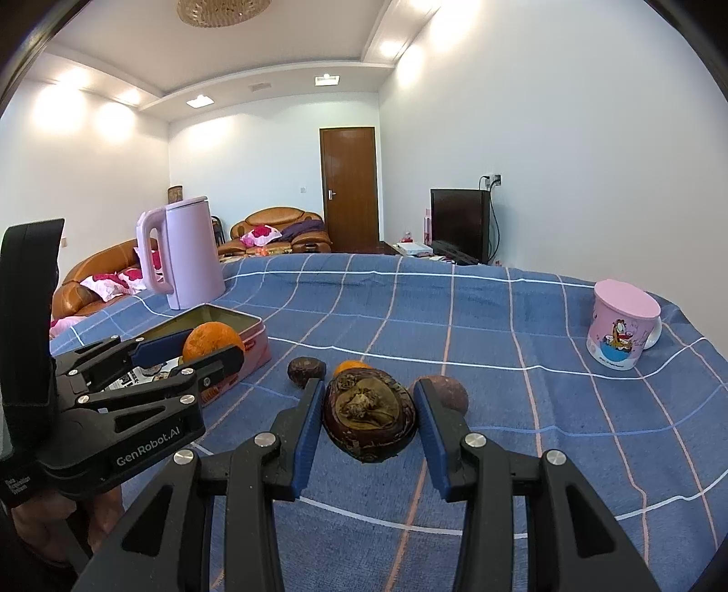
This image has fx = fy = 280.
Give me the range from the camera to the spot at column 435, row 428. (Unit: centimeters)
8.2cm, roughly.
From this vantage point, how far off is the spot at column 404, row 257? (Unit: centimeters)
The camera is 45.9cm from the spot at column 404, row 257.
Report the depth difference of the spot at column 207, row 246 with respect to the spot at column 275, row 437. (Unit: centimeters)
Close to 40.9cm.
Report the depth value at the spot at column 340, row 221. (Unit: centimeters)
Looks like 427.6cm.
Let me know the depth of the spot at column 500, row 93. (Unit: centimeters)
I'd say 113.0cm.
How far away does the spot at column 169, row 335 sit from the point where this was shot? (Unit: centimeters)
Roughly 16.1cm.
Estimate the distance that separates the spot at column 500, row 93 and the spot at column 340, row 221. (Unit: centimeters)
About 337.5cm.
